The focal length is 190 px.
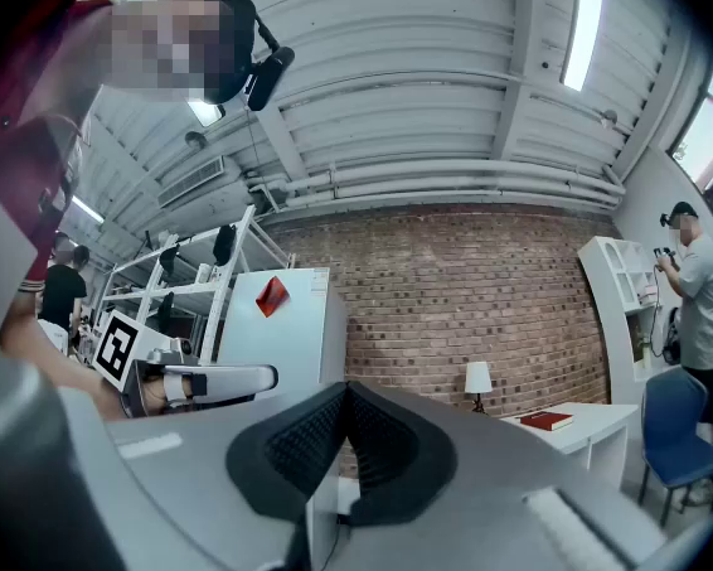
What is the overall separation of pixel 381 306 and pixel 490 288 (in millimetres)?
852

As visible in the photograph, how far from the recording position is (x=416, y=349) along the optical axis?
1.212 m

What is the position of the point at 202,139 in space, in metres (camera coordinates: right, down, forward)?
(-1.638, -1.592, 1.397)

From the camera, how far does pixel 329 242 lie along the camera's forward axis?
177.8cm

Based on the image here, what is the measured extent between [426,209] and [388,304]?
1.023 metres

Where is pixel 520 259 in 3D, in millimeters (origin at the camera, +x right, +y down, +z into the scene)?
(1370, -230, 1302)

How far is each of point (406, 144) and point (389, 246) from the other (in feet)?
3.337

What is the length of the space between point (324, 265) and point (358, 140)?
1.231 m

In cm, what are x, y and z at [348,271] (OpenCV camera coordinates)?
(-6.9, -11.8, 159.1)

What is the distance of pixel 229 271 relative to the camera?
94.9cm

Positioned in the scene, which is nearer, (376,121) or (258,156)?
(376,121)

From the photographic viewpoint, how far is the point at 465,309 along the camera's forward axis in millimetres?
1252

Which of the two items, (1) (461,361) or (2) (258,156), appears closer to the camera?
(1) (461,361)

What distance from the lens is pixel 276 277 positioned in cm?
88.6

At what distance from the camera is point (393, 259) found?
5.086ft

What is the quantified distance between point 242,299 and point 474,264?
161.7cm

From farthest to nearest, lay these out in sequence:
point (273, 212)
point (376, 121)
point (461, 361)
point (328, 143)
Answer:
point (273, 212) → point (328, 143) → point (376, 121) → point (461, 361)

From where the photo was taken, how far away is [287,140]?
1474 mm

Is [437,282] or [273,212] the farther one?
[273,212]

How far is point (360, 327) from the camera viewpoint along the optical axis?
1361 millimetres

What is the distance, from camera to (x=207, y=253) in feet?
4.303

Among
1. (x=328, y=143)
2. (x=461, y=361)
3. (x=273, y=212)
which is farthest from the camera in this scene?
(x=273, y=212)

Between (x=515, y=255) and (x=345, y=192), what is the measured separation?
1.576m
